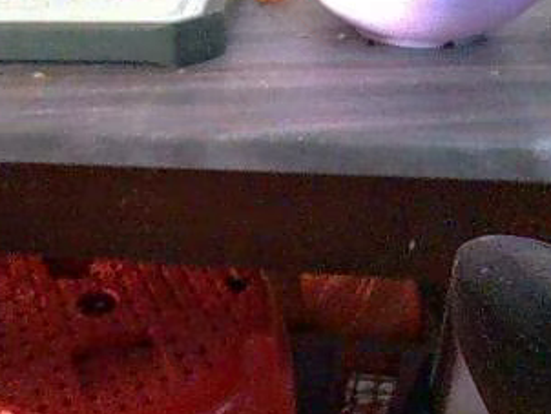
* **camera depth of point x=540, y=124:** 30.4 centimetres
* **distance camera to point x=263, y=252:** 34.7 centimetres
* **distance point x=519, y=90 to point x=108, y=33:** 18.7 centimetres
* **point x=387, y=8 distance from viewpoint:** 34.6 centimetres
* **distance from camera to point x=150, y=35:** 34.6 centimetres
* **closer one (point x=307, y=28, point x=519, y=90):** point x=519, y=90
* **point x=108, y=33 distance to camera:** 34.7 centimetres
